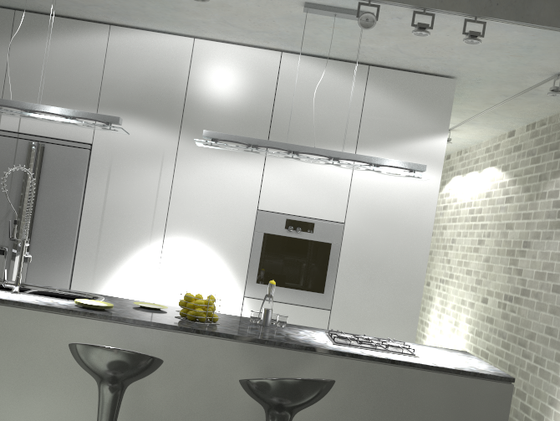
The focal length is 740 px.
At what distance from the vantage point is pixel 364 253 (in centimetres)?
591

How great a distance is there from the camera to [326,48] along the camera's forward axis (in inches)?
224

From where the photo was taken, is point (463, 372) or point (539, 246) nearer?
point (463, 372)

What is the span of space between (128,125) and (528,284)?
3766mm

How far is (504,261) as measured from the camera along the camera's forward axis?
24.3 ft

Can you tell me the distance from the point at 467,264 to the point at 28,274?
502 cm

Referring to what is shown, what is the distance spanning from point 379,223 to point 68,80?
2.71m

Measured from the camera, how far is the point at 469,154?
9.29 m

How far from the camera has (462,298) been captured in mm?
8565

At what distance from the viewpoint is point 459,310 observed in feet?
28.3

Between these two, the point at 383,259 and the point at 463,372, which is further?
the point at 383,259

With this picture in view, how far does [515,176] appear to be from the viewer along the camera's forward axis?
7519 mm

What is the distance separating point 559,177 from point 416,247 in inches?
59.0

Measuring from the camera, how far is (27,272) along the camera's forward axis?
575 centimetres

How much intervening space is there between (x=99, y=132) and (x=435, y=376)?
3291 mm

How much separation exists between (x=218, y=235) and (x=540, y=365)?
2.86 m

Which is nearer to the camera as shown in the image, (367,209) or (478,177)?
(367,209)

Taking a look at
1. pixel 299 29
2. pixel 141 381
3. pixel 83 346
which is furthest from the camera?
pixel 299 29

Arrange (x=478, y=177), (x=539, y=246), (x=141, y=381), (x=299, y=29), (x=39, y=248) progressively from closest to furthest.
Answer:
(x=141, y=381), (x=299, y=29), (x=39, y=248), (x=539, y=246), (x=478, y=177)

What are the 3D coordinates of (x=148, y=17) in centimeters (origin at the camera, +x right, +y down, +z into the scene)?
(-98, -144, 556)

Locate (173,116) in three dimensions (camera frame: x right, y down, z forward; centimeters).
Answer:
(-84, -74, 587)

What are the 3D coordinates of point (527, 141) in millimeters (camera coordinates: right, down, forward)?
(2401, -661, 7335)

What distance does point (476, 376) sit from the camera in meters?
4.01
